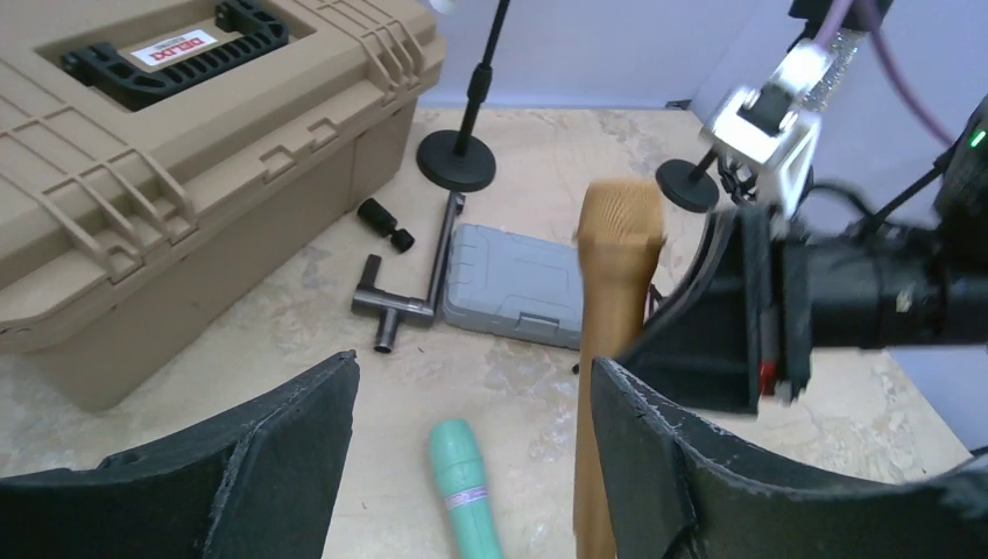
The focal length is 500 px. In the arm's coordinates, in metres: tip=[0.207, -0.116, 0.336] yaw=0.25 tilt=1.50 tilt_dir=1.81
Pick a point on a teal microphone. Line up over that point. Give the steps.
Teal microphone: at (454, 453)
Spot straight below the gripper: (381, 555)
Error right in the image: about 0.047 m
Error up in the image: about 0.073 m
Image right, in the arm's axes = (cos(yaw), sin(yaw)) = (cos(0.25), sin(0.25)) = (0.969, 0.247)
Image up, in the arm's axes = (-sin(yaw), cos(yaw)) = (-0.247, 0.969)
Move = error right * image right + error up * image up = 0.047 * (0.969, 0.247) + 0.073 * (-0.247, 0.969) = (0.028, 0.082) m
New position = tip + move = (0.207, -0.116) + (0.028, 0.082) = (0.235, -0.034) m
Distance to move = sqrt(0.028^2 + 0.082^2) = 0.087 m
Lined up to begin with (within 0.02 m)? 0.087 >= 0.02, so no
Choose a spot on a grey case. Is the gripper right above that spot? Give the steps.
Grey case: at (513, 297)
Spot straight below the gripper: (381, 555)
Error right in the image: about 0.098 m
Error up in the image: about 0.238 m
Image right, in the arm's axes = (cos(yaw), sin(yaw)) = (cos(0.25), sin(0.25)) = (0.969, 0.247)
Image up, in the arm's axes = (-sin(yaw), cos(yaw)) = (-0.247, 0.969)
Move = error right * image right + error up * image up = 0.098 * (0.969, 0.247) + 0.238 * (-0.247, 0.969) = (0.036, 0.255) m
New position = tip + move = (0.207, -0.116) + (0.036, 0.255) = (0.243, 0.139) m
Distance to move = sqrt(0.036^2 + 0.255^2) = 0.258 m
Lined up (within 0.02 m)? 0.258 >= 0.02, so no
